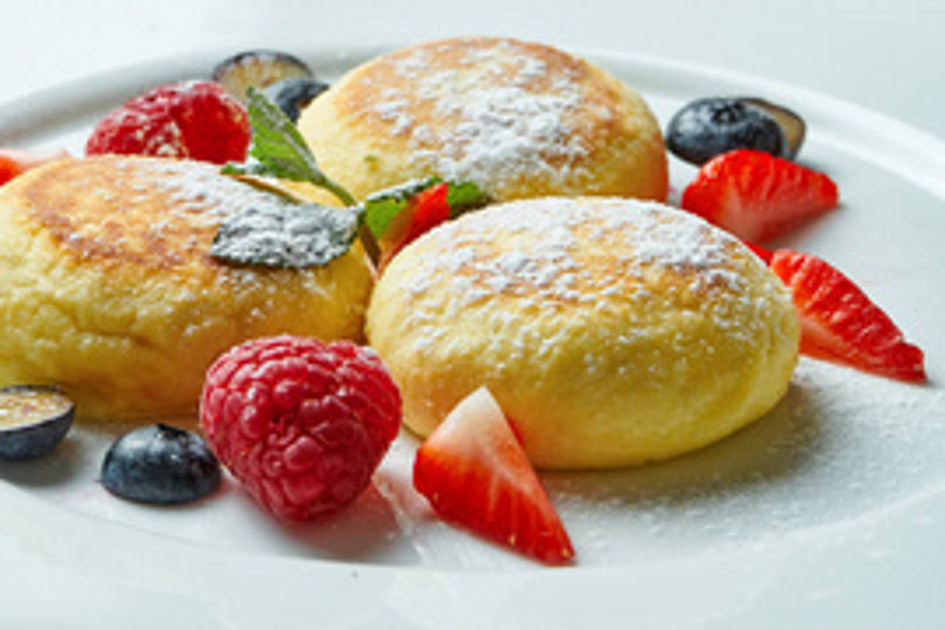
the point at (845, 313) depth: 0.382 meters
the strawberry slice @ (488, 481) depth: 0.343 meters
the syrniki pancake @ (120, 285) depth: 0.369 meters
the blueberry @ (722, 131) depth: 0.435 meters
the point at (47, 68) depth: 0.460 meters
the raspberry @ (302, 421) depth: 0.341 meters
